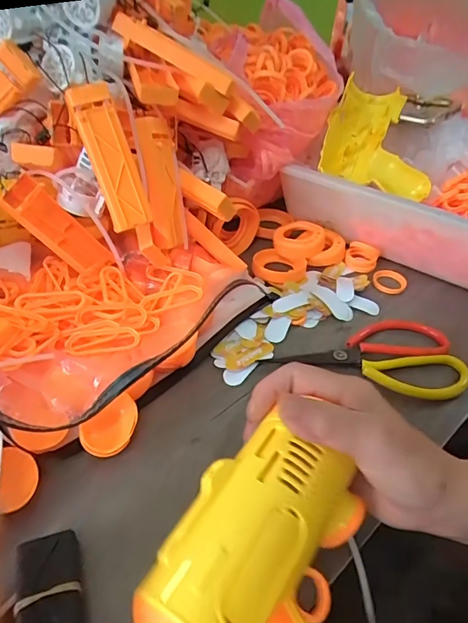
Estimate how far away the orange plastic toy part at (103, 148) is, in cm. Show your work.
Edge pixels: (83, 84), (135, 227)
True span ≈ 12.1 cm
Span in pixels = √((135 - 83)² + (227 - 84)²) = 152 px
Focal length ≈ 440 px
Depth = focal length · true span / span in pixels = 440 · 12.1 / 152 = 35.0 cm
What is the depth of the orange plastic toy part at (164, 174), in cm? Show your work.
Edge pixels: (152, 116), (174, 248)
True span ≈ 12.0 cm
Span in pixels = √((174 - 152)² + (248 - 116)²) = 134 px
Depth = focal length · true span / span in pixels = 440 · 12.0 / 134 = 39.4 cm
